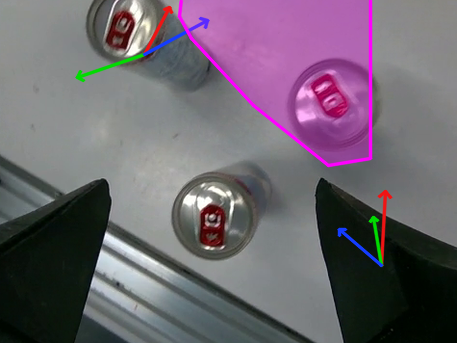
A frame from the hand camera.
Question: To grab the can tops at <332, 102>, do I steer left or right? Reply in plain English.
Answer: Right, no doubt.

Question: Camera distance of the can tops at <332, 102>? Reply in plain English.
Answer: I'd say 21.1 cm.

